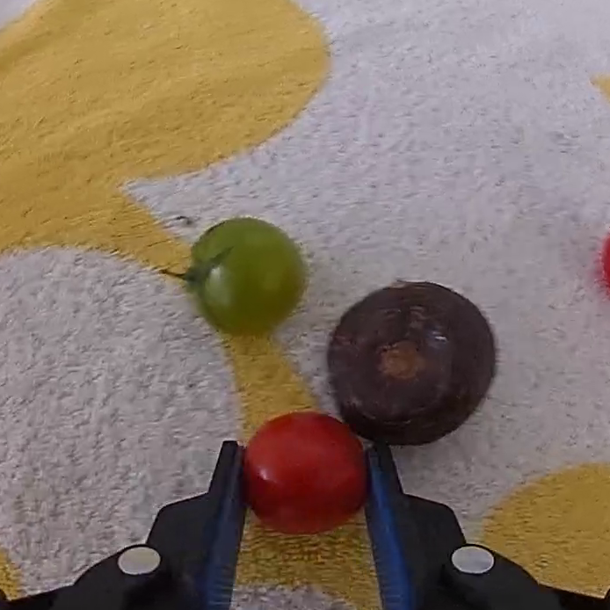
<question>The towel located at (439, 119) or the dark brown fruit located at (411, 361), which one's closer?</question>
<answer>The dark brown fruit.</answer>
<question>Would the red tomato located at (304, 470) go between two walls 5 cm apart? Answer yes or no.</question>
<answer>Yes.</answer>
<question>What depth would a depth sensor at the camera report for the red tomato located at (304, 470), in centimeters?</question>
<answer>10.7 cm.</answer>
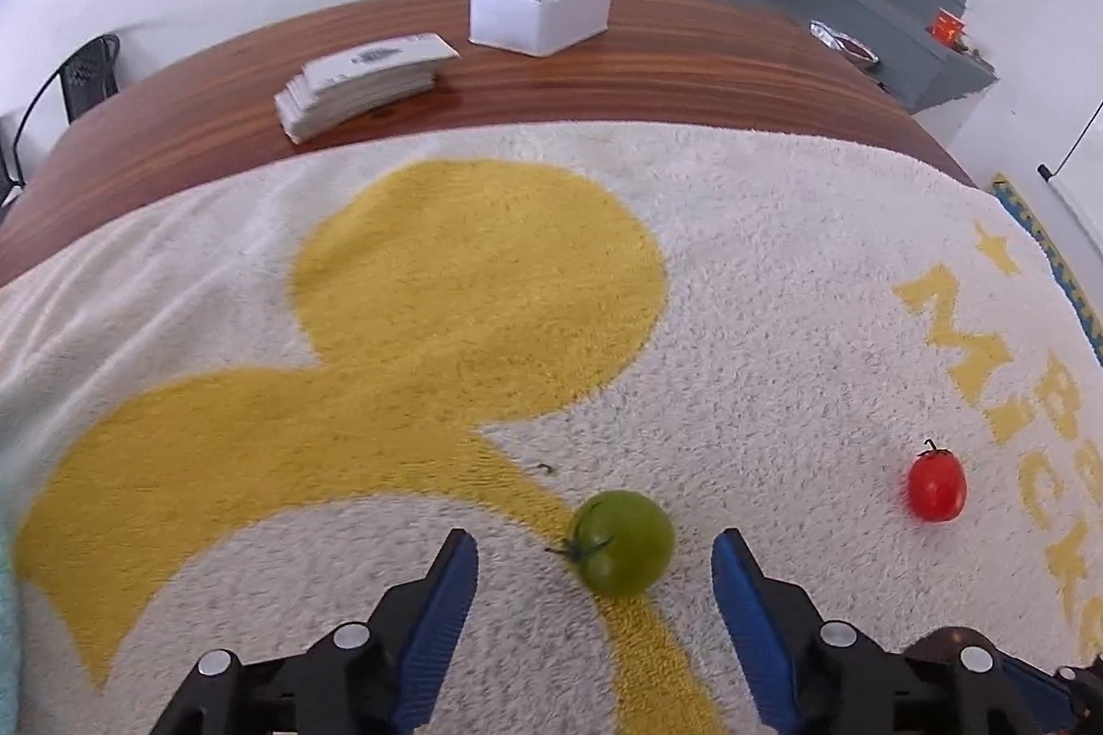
<question>The green tomato located at (621, 542) or the towel located at (757, 308), which one's closer?</question>
<answer>The green tomato.</answer>
<question>Would the green tomato located at (621, 542) go between two walls 4 cm apart? Answer yes or no.</question>
<answer>Yes.</answer>
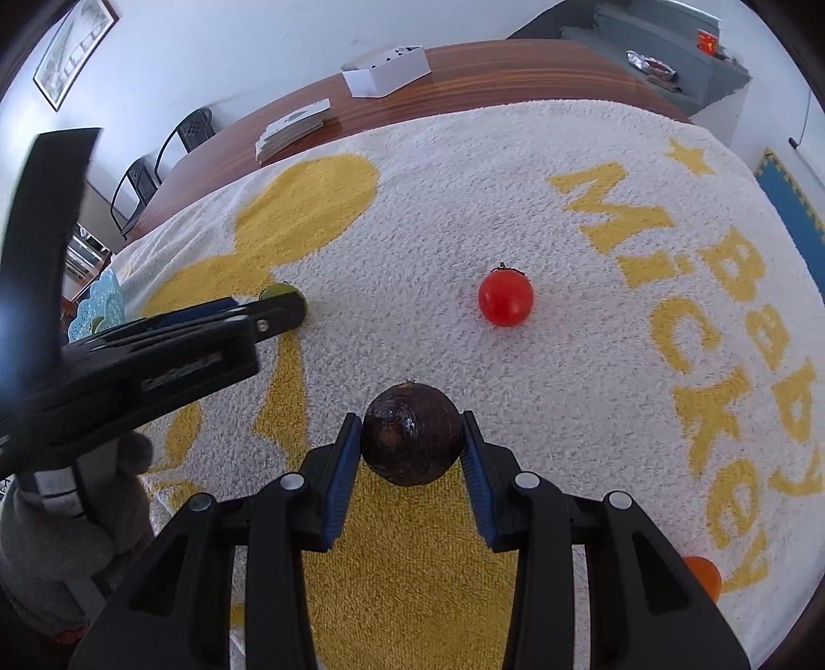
<question>The white box located at (387, 78) or the red tomato located at (506, 299), which one's closer?</question>
<answer>The red tomato.</answer>
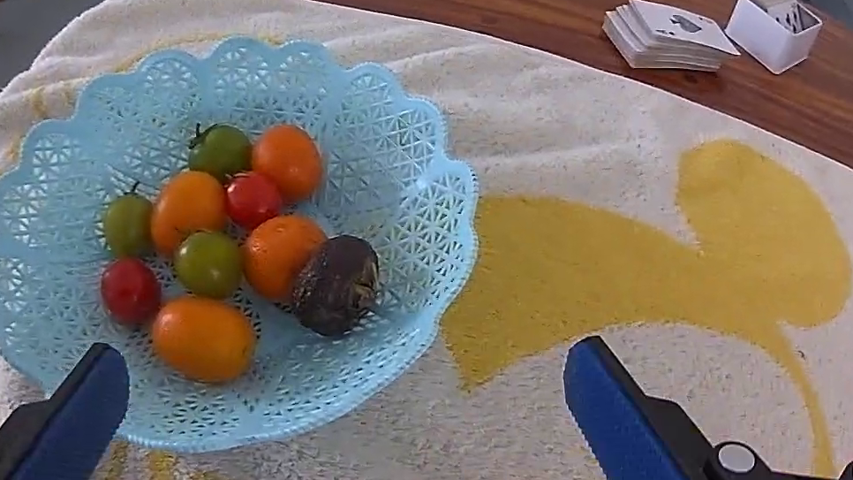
<question>The light blue lattice basket located at (61, 173) or the dark avocado located at (337, 284), which one's closer?</question>
<answer>The dark avocado.</answer>
